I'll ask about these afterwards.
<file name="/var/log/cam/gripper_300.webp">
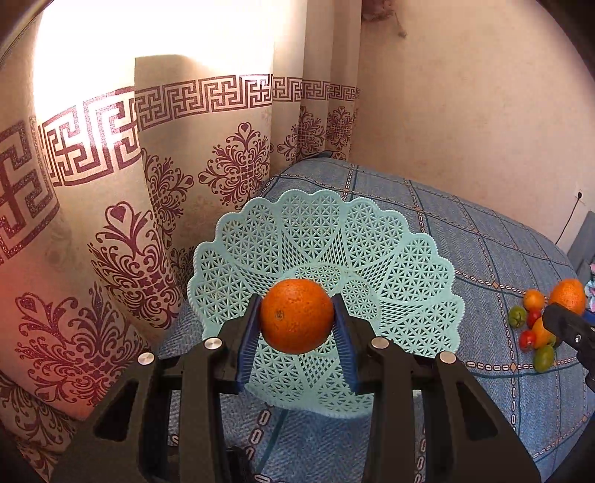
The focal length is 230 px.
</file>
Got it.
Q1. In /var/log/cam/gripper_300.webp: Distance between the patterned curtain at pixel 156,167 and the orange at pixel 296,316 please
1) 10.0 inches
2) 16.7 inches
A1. 1) 10.0 inches

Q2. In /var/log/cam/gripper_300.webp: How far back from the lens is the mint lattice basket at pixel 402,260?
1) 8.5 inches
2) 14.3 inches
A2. 1) 8.5 inches

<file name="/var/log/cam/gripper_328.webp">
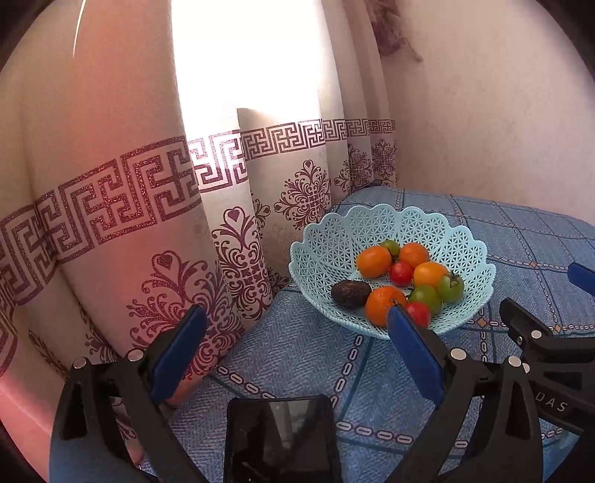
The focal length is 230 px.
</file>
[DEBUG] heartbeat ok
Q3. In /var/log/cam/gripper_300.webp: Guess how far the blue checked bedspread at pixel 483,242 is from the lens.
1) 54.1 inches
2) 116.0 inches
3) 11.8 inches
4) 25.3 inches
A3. 3) 11.8 inches

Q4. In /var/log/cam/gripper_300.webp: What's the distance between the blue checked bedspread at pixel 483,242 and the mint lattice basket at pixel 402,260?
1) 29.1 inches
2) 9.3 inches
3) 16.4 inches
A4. 2) 9.3 inches

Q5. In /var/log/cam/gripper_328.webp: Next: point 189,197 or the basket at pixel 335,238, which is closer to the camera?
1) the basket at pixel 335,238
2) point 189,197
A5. 2) point 189,197

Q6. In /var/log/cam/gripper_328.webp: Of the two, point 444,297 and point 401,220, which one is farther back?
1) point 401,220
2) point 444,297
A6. 1) point 401,220

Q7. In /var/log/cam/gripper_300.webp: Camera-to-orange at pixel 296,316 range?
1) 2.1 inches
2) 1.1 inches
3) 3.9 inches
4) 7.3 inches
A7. 3) 3.9 inches

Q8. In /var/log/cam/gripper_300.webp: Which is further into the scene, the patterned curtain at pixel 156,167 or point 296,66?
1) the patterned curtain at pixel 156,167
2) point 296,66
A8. 2) point 296,66

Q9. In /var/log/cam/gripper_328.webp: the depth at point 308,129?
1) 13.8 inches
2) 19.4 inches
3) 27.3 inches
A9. 1) 13.8 inches

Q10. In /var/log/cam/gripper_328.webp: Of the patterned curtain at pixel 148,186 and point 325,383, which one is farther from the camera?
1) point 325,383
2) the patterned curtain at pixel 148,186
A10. 1) point 325,383

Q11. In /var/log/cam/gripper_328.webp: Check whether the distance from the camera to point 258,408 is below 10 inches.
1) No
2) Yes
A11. 2) Yes

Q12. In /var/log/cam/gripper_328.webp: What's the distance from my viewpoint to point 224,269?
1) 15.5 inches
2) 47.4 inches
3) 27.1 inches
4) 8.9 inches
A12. 4) 8.9 inches

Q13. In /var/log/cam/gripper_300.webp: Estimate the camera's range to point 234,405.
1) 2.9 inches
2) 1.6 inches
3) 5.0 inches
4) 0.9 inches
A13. 3) 5.0 inches

